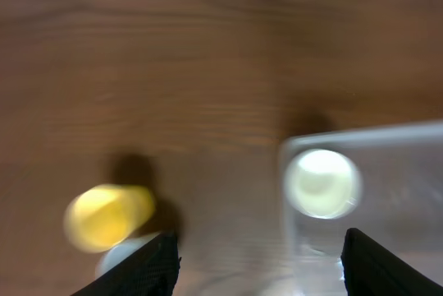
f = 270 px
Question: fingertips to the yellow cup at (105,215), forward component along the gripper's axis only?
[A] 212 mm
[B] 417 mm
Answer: A

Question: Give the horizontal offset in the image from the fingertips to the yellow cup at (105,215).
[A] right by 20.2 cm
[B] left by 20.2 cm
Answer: B

